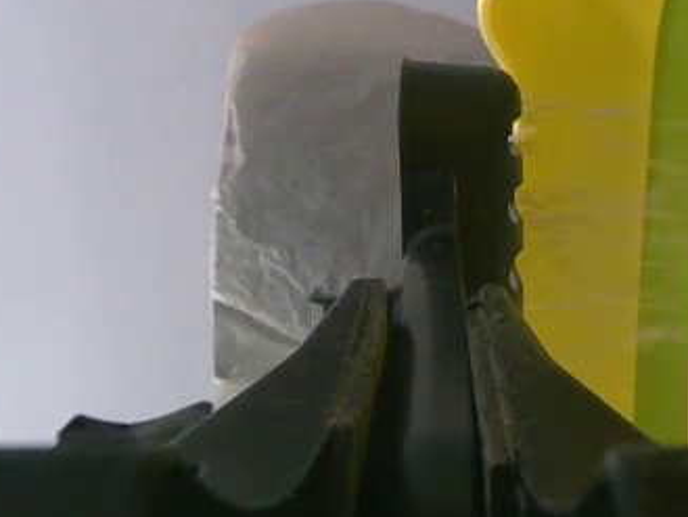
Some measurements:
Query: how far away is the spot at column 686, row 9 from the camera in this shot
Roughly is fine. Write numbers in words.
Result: fourteen inches
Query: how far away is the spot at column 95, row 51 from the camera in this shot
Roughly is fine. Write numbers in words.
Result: thirty-three inches
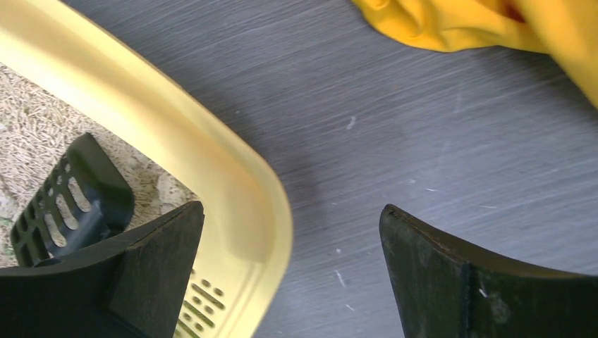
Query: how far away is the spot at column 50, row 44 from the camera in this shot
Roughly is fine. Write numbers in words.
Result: six inches
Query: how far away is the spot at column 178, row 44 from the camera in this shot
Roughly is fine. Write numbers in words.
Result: eleven inches
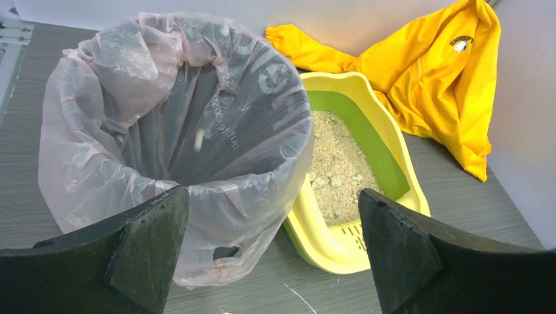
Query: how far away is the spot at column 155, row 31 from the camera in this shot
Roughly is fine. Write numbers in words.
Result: eleven inches
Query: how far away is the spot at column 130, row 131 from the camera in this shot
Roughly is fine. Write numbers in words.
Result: thirteen inches
